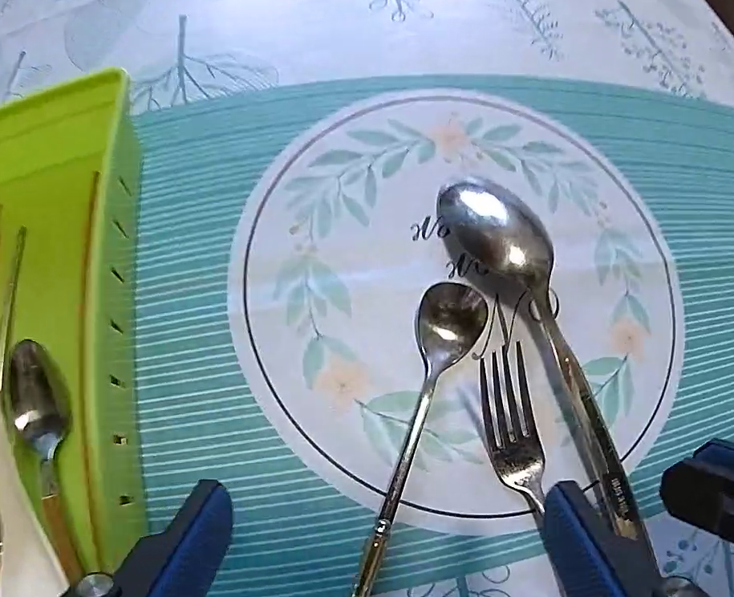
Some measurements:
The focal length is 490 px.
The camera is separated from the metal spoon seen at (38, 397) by fifteen centimetres.
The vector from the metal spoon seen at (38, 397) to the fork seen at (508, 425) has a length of eighteen centimetres.
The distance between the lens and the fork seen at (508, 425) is eighteen centimetres.
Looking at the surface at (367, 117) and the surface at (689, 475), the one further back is the surface at (367, 117).
